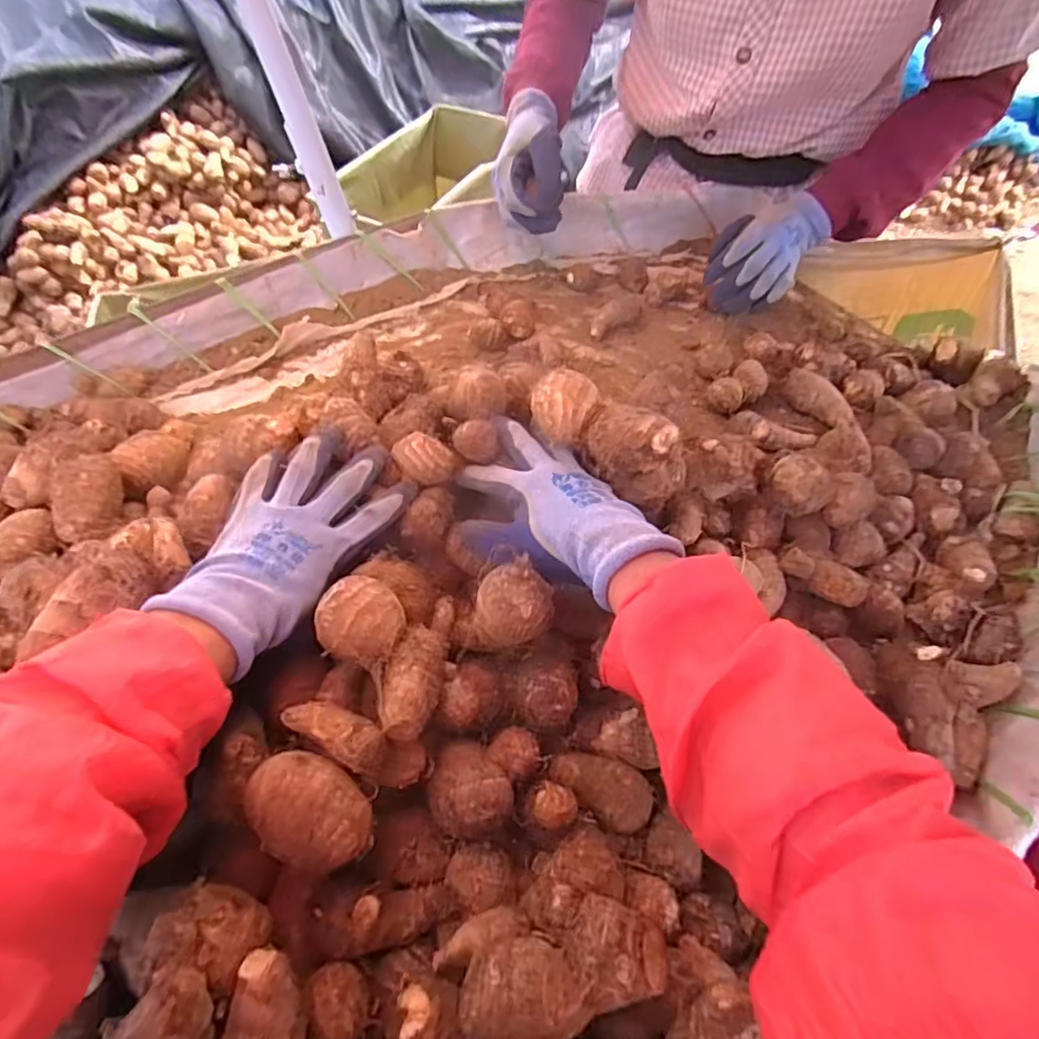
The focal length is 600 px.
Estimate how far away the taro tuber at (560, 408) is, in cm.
44.0
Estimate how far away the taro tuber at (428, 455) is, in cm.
47.1
